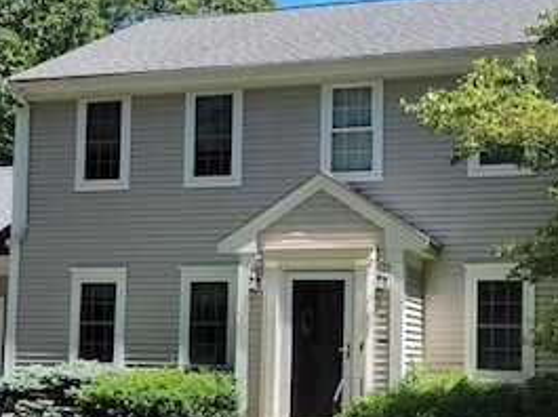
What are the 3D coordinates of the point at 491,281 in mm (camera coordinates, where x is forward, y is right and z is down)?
(12627, 2921, 994)

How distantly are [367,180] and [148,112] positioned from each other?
147 inches

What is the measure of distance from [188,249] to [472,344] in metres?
4.54

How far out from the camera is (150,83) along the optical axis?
14755 millimetres

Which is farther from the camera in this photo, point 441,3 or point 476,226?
point 441,3

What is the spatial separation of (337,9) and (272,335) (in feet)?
23.9

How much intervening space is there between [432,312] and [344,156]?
105 inches

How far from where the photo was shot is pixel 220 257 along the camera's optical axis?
14.1 metres

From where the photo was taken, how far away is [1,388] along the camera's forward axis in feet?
44.0

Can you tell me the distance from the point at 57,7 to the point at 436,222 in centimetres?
2088

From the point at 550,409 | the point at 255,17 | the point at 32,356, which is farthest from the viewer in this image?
the point at 255,17

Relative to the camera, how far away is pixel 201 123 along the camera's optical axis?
14.7m

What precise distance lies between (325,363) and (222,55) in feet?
17.5

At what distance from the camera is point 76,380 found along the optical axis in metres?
13.4

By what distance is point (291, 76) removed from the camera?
14012mm

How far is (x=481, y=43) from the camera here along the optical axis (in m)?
13.0

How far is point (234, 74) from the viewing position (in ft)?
46.7

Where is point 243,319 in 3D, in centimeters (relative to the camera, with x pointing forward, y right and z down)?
(1237, -46, 147)

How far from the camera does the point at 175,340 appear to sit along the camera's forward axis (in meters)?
14.1

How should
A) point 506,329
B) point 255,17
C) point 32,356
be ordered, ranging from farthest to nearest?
point 255,17 > point 32,356 > point 506,329

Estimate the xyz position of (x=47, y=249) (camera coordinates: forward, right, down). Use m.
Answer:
(15.13, -3.61, 0.67)

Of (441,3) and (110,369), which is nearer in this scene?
(110,369)

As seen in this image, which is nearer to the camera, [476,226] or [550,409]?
[550,409]
